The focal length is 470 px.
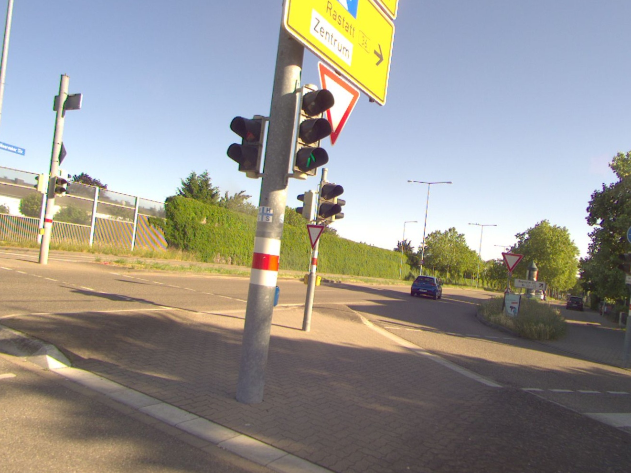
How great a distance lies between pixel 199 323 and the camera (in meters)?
9.11

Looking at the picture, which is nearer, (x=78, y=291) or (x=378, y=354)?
(x=378, y=354)

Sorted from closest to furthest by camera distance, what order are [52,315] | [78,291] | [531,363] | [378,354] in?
[52,315]
[378,354]
[531,363]
[78,291]

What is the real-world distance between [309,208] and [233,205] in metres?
47.8

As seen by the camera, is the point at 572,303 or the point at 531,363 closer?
the point at 531,363

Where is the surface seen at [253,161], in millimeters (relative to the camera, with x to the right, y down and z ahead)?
(-621, -731, 4904)

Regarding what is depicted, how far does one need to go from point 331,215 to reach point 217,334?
10.9ft

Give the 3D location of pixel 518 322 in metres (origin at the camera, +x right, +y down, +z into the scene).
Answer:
(6.72, 2.74, 15.05)

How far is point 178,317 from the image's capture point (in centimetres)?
916

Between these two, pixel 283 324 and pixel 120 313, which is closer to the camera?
pixel 120 313

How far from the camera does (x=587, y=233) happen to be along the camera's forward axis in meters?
30.1

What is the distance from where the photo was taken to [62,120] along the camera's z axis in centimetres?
1680

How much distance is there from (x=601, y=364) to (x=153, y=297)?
37.3 feet

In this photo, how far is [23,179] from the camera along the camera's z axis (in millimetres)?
35006

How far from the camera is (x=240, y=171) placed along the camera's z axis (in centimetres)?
506

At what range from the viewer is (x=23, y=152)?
15.8 meters

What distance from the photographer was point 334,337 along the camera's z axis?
960 centimetres

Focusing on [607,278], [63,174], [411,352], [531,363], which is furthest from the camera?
[607,278]

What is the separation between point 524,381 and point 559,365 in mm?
3060

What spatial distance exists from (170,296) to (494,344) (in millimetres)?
8775

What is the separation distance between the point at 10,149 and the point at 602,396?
1723cm

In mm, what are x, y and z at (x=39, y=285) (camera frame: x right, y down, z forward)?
(-6561, 1142, 11704)

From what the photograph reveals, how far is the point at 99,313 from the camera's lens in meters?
8.12
